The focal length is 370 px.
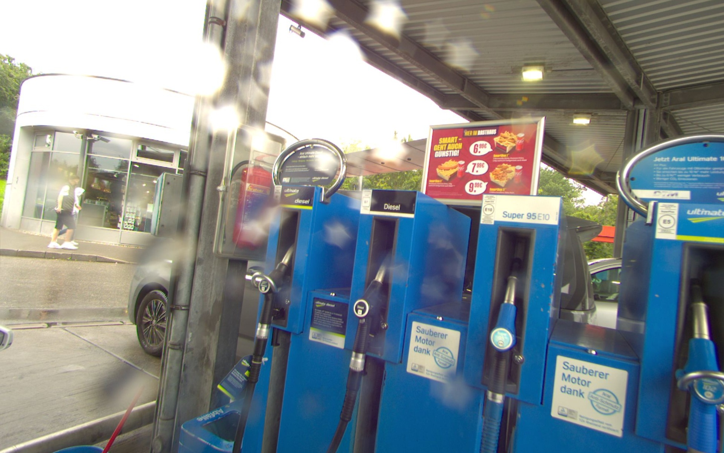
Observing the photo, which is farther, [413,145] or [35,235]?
[35,235]

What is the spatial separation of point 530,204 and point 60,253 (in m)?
11.3

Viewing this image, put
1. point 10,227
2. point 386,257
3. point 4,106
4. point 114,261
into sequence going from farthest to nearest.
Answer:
point 4,106
point 10,227
point 114,261
point 386,257

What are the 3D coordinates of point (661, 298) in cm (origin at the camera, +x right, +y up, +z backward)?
(100, -20, -124)

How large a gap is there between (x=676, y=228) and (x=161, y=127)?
2895 centimetres

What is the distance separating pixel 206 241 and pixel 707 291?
272 inches

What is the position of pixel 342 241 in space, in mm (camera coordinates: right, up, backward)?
(-82, -18, -1467)

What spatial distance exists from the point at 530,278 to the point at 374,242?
0.99m

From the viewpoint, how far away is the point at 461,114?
4.76ft

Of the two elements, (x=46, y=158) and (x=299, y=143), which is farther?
(x=46, y=158)

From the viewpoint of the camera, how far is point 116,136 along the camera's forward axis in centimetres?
1304

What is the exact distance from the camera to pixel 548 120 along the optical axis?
1165 mm

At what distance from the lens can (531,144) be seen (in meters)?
1.20

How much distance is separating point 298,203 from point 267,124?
77cm

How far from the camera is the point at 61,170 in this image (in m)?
17.2

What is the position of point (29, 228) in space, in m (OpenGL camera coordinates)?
(-12.16, 0.27, -13.55)

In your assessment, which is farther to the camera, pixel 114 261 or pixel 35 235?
pixel 35 235

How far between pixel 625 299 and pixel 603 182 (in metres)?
15.6

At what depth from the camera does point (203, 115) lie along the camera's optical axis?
2000mm

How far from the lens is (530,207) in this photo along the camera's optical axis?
1.14 m

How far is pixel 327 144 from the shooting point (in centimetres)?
144

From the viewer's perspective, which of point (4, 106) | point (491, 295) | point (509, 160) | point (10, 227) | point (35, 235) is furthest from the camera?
point (4, 106)

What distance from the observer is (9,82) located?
31677mm
